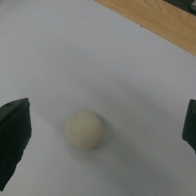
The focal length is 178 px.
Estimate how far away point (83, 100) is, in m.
0.228
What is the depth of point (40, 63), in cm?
25.1
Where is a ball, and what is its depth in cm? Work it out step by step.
Pixel: (84, 130)
Endpoints: (71, 115), (98, 143)
Apparent size = √((98 − 71)² + (143 − 115)²) = 39 px
True size ≈ 4.0 cm
Distance from the camera = focal length × true size ÷ apparent size = 178 × 4.0 ÷ 39 = 18.3 cm
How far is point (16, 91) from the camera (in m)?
0.234
